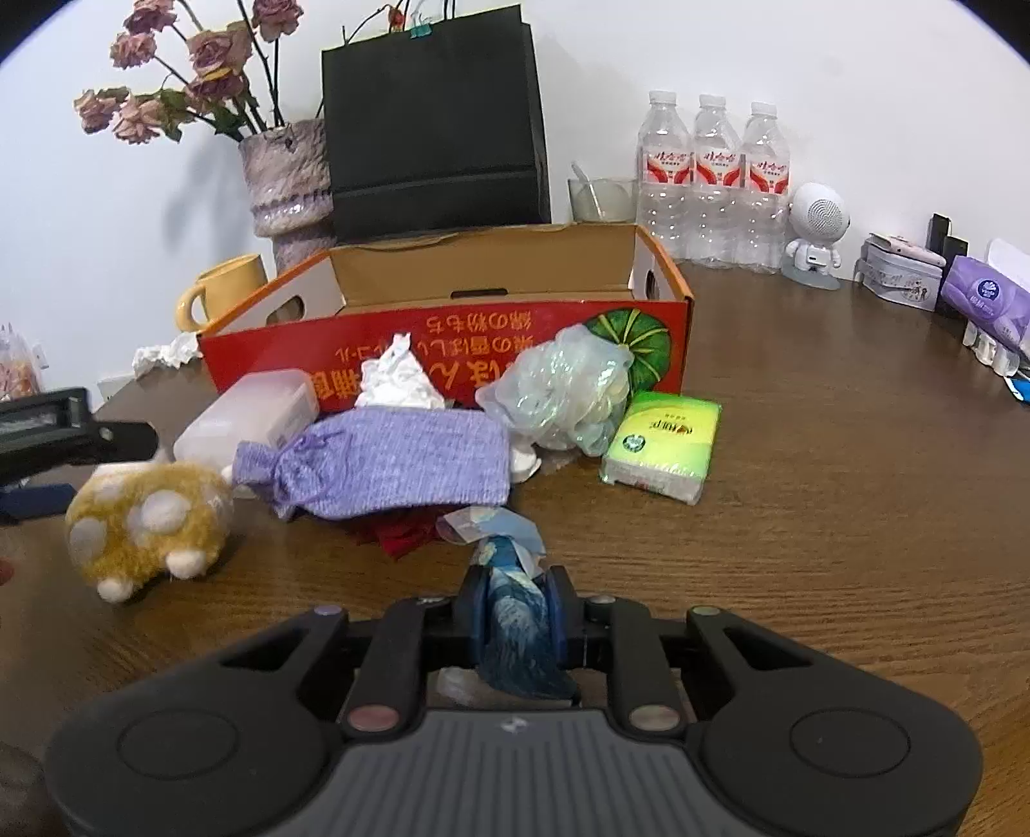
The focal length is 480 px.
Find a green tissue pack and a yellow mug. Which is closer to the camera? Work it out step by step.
Green tissue pack: pixel (664, 445), depth ≈ 22.5 cm
Yellow mug: pixel (226, 290), depth ≈ 48.8 cm
Compare the depths: 22.5 < 48.8
Closer: green tissue pack
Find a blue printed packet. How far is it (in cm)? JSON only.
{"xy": [515, 631], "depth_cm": 11.1}
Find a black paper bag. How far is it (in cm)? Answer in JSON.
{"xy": [438, 129], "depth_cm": 43.3}
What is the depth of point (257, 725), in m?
0.049
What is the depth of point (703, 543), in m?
0.202
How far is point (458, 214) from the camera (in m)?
0.493
